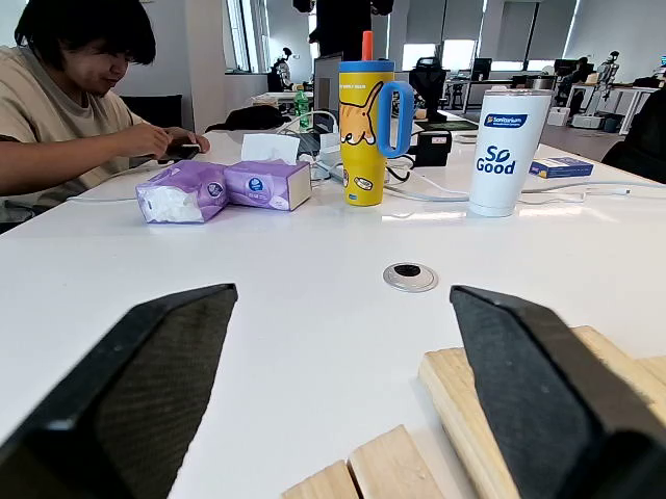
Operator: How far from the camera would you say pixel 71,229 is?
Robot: 0.474 m.
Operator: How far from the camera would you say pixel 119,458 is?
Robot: 0.051 m.
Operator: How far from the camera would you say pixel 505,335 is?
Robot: 0.069 m.
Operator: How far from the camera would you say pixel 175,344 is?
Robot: 0.066 m.
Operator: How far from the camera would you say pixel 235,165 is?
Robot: 0.537 m.
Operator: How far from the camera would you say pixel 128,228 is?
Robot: 0.473 m.
